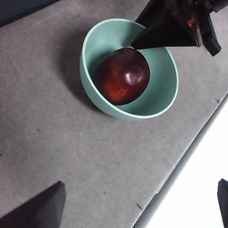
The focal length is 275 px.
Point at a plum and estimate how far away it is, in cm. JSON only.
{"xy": [122, 76], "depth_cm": 29.6}
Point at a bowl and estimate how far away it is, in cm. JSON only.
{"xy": [158, 94], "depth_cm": 34.1}
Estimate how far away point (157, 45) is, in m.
0.327
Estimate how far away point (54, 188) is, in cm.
11.2
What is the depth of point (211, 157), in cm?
39.6
